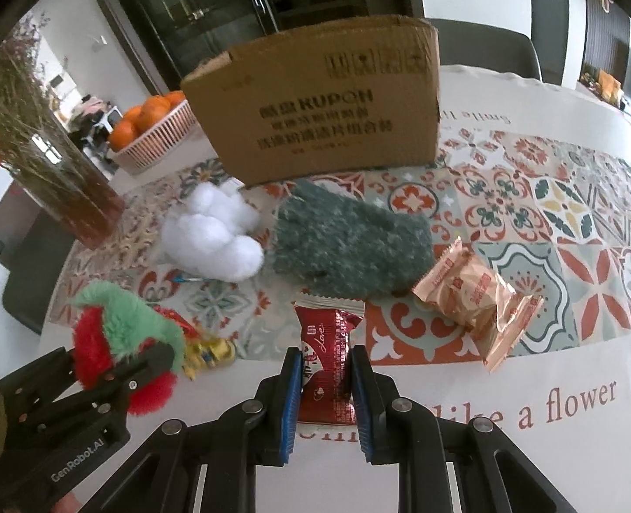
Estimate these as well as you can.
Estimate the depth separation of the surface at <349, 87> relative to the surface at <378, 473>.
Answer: 6.7 cm
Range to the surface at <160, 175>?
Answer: 43.1 cm
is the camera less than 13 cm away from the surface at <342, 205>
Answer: No
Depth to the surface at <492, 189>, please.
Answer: 23.1 cm
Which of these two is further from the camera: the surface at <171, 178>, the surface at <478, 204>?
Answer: The surface at <171, 178>
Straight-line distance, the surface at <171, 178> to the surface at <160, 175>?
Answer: 5.2 cm
